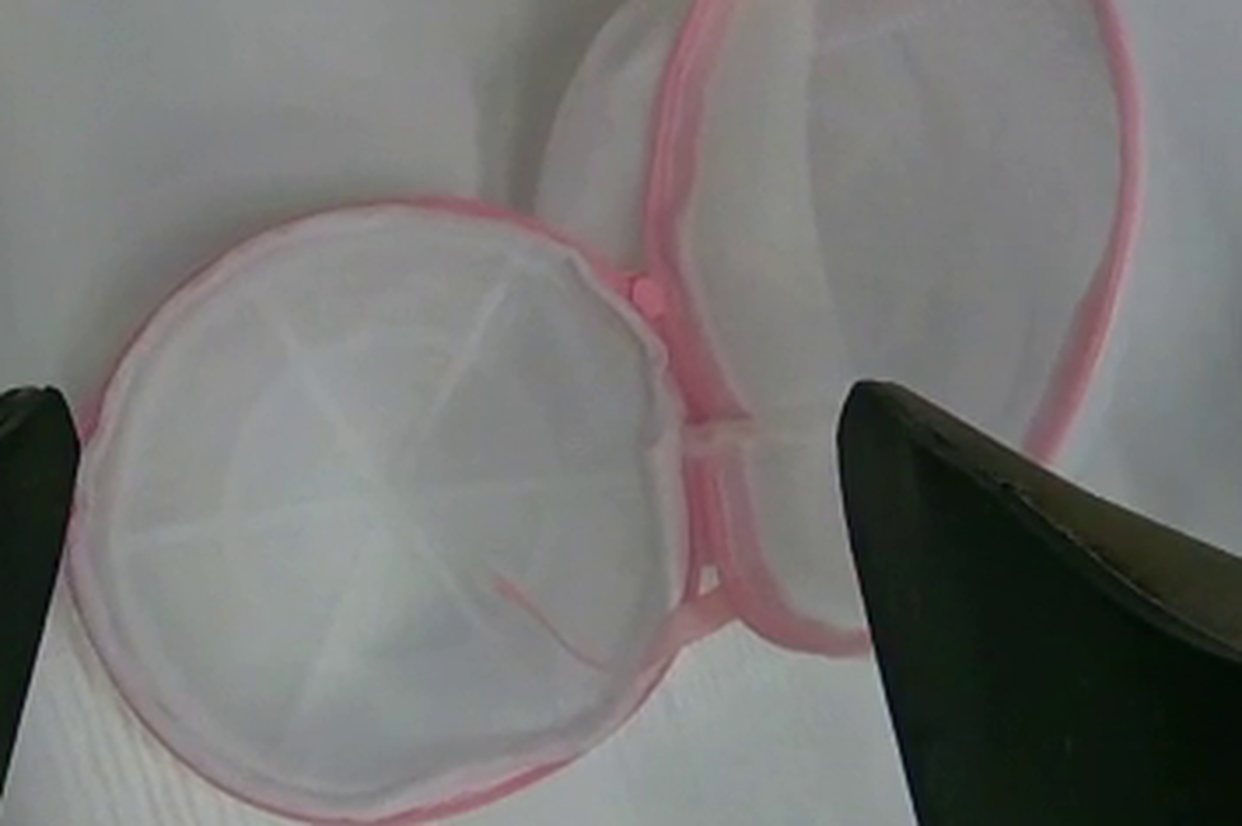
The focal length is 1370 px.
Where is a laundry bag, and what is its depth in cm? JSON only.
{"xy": [435, 463], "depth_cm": 36.6}
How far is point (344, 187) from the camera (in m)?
0.367
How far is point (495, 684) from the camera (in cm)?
35.9
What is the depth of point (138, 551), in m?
0.339
